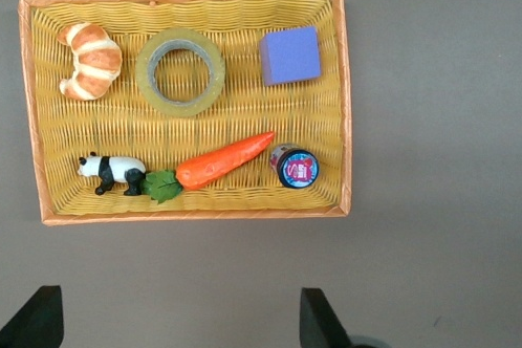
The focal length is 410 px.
### Which way in the image should the purple block near <290, 55> be dragged so it ends up nearer the croissant, right or left?
A. left B. right
A

### Loading items starting from the right side of the image, is the small bottle near <295, 165> loaded before or after the carrot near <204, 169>?
A. after B. before
B

### To set a sponge in the same half of the image as the tape, should the robot put it in the right or left half?
A. left B. right
A

### In a left-to-right scan of the image, is the tape met after or before the midpoint?
A. before B. after
A

### Making a two-panel strip of the carrot and the croissant arranged as they are in the photo, which panel goes on the right, the croissant or the carrot?
A. the croissant B. the carrot
B

